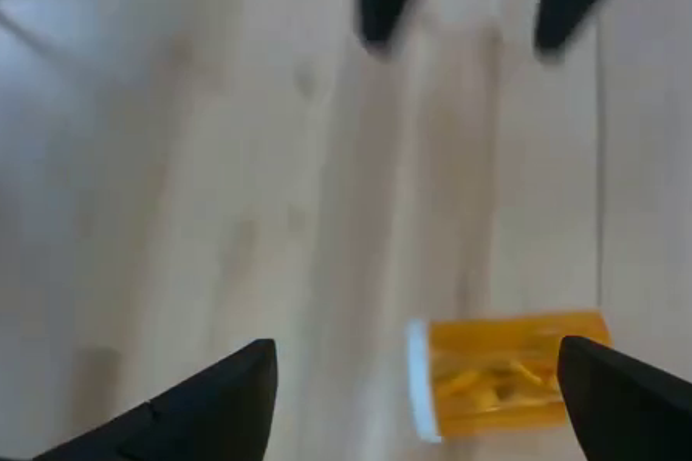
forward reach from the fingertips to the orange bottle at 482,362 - 0.078 m
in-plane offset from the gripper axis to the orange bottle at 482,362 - right: 0.033 m / down: 0.046 m
